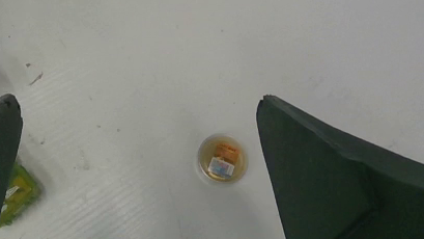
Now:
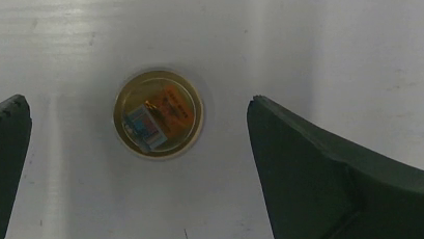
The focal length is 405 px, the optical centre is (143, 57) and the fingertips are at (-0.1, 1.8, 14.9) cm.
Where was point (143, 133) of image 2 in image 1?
[222, 170]
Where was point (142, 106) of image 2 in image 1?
[213, 157]
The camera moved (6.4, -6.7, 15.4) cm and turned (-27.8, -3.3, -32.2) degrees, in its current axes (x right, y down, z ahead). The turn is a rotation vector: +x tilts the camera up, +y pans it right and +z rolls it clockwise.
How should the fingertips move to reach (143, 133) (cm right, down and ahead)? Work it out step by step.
Match in image 1: (222, 170)
Lens distortion: small
Without the rotation = (222, 170) rotated by (27.8, 3.3, 32.2) degrees = (225, 10)
Shift in y = 10 − 133 = -123 px
Pixels from centre = 10 − 57 = -47 px
Depth = (focal length × move down − pixels from centre × move ahead) ÷ shift = (405 × (-6.7) − (-47) × 15.4) ÷ (-123) = (-2713.5 − (-723.8)) ÷ (-123) = -1989.7 ÷ (-123) = 16.2 cm
Right of the camera = (x − centre x) × depth ÷ focal length = (143 − 143) × 16.2 ÷ 405 = 0.0 cm
Down from the camera = (y − centre y) × depth ÷ focal length = (133 − 57) × 16.2 ÷ 405 = 3.0 cm
Offset = (right, down, depth) − fingertips = (0.0, 3.0, 16.2) − (-0.1, 1.8, 14.9) = (0.1, 1.2, 1.3) cm
Between the fingers? maybe
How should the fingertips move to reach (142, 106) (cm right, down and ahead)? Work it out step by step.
Match in image 1: (213, 157)
Lens distortion: small
Without the rotation = (213, 157) rotated by (27.8, 3.3, 32.2) degrees = (225, -4)
Shift in y = -4 − 106 = -110 px
Pixels from centre = -4 − 57 = -61 px
Depth = (focal length × move down − pixels from centre × move ahead) ÷ shift = (405 × (-6.7) − (-61) × 15.4) ÷ (-110) = (-2713.5 − (-939.4)) ÷ (-110) = -1774.1 ÷ (-110) = 16.1 cm
Right of the camera = (x − centre x) × depth ÷ focal length = (142 − 143) × 16.1 ÷ 405 = 0.0 cm
Down from the camera = (y − centre y) × depth ÷ focal length = (106 − 57) × 16.1 ÷ 405 = 1.9 cm
Offset = (right, down, depth) − fingertips = (0.0, 1.9, 16.1) − (-0.1, 1.8, 14.9) = (0.1, 0.1, 1.2) cm
Between the fingers? maybe
